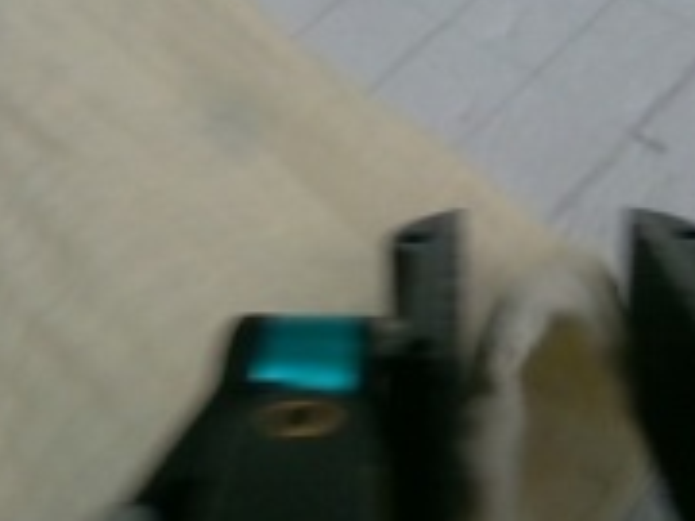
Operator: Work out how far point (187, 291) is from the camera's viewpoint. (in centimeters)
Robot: Around 11.1 centimeters.
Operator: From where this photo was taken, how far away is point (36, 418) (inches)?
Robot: It's 4.2 inches away.
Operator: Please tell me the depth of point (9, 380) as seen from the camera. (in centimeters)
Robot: Close to 11.0 centimeters.
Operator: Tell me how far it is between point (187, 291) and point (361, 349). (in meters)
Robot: approx 0.040 meters
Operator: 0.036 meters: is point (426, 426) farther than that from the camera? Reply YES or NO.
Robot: YES
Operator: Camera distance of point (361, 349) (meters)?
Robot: Close to 0.077 meters.
